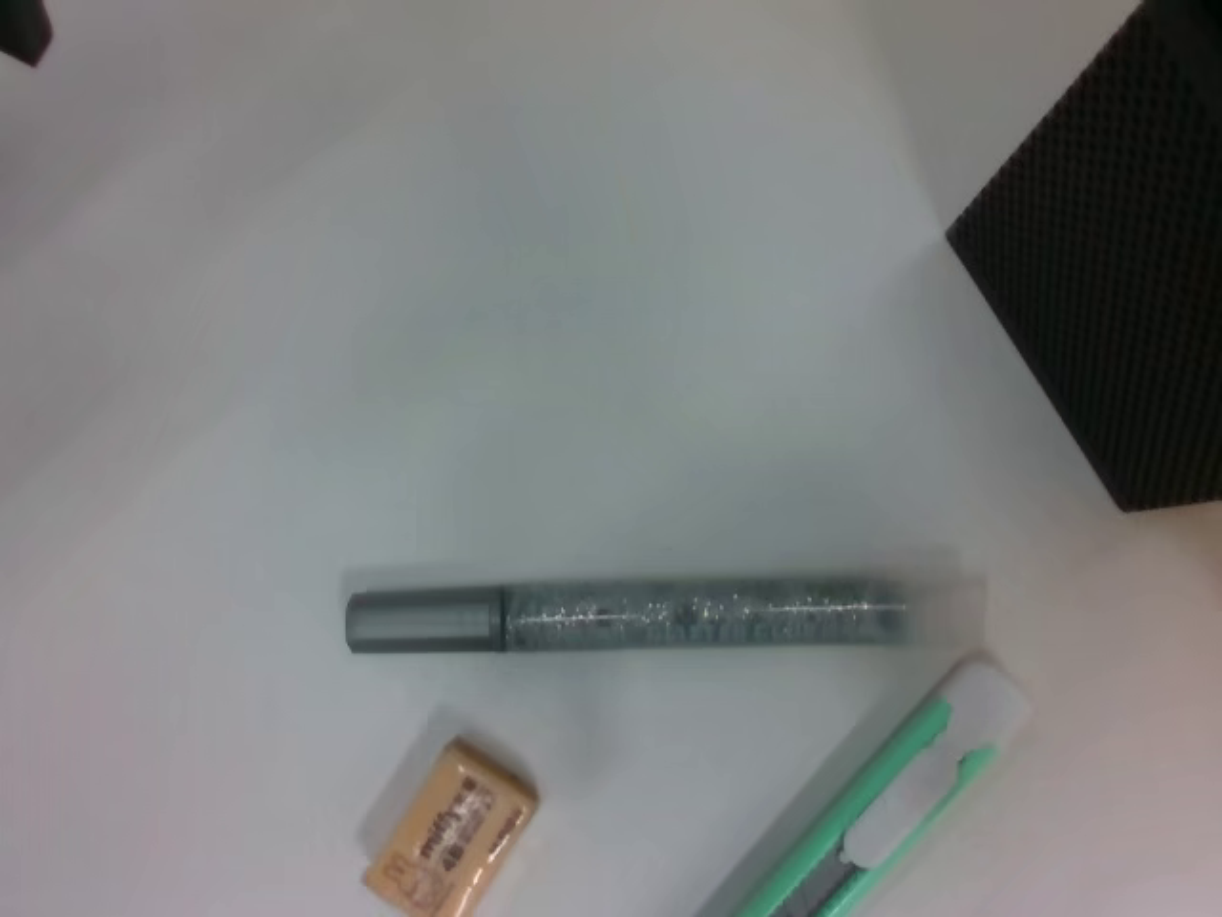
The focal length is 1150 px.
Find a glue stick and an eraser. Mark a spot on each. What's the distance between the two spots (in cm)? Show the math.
Glue stick: pixel (652, 618), depth ≈ 23.6 cm
Eraser: pixel (455, 851), depth ≈ 23.2 cm
Offset across the image ≈ 6.0 cm
Depth offset = 23.6 - 23.2 = 0.4 cm
Straight-line distance = √(offset across the image² + depth offset²) = √(6.0² + 0.4²) = 6.0 cm
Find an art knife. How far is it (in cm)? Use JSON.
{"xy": [879, 814], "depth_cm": 23.0}
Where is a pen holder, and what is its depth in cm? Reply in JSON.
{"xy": [1116, 268], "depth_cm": 19.5}
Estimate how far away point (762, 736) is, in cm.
24.2
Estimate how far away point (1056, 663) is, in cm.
24.3
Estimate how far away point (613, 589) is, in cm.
23.8
